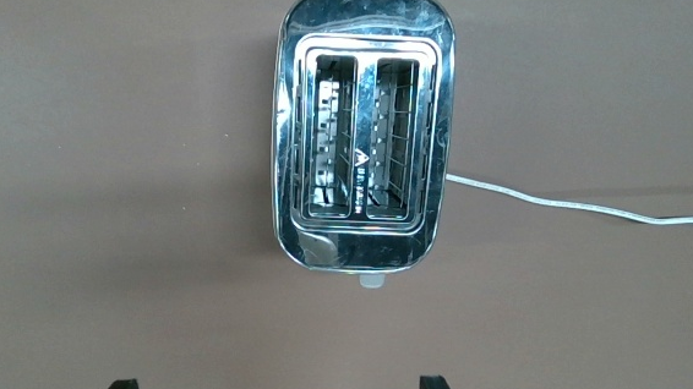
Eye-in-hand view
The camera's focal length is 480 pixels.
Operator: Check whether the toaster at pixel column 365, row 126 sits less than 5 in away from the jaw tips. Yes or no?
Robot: no
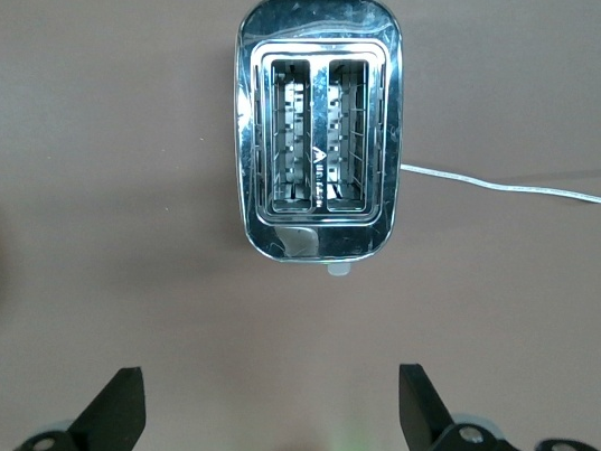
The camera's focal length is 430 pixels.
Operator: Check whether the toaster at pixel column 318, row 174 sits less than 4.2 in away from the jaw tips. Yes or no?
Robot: no
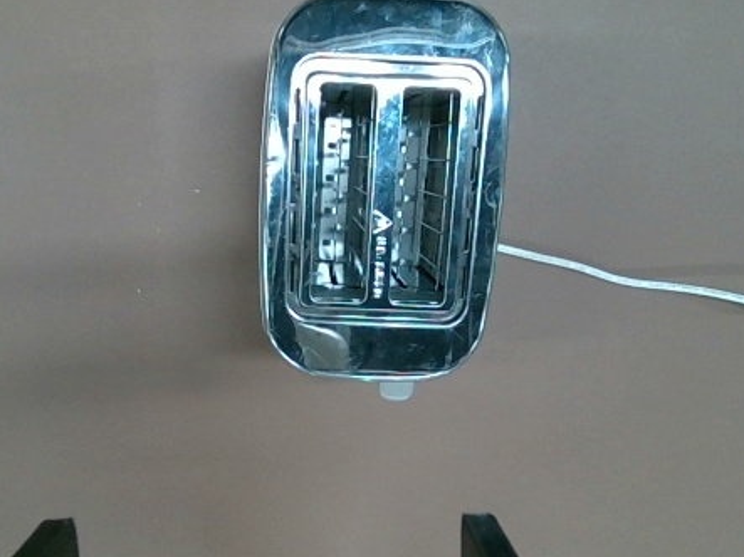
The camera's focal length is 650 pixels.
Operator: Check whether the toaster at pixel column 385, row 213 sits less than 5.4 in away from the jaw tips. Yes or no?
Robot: no
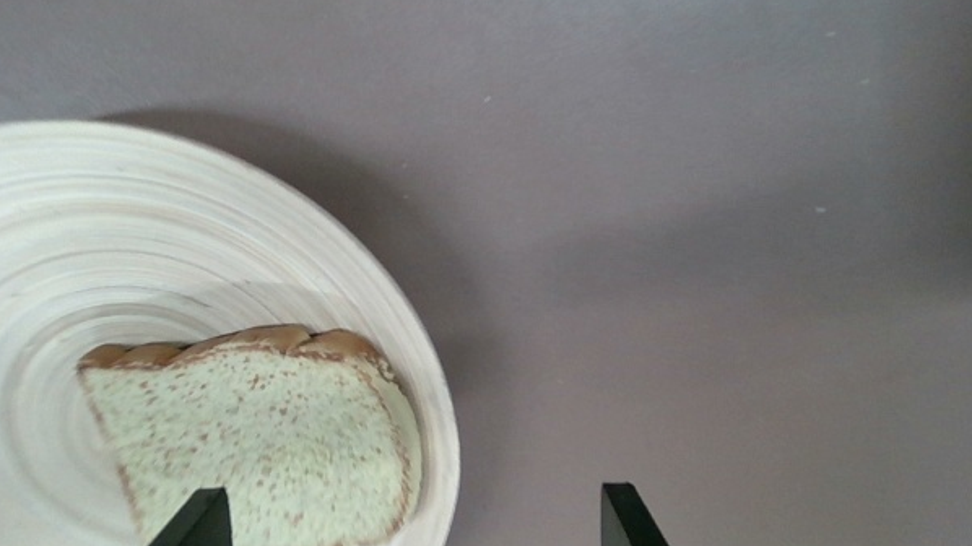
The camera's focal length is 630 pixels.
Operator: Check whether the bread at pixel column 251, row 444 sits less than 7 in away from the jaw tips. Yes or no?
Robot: yes
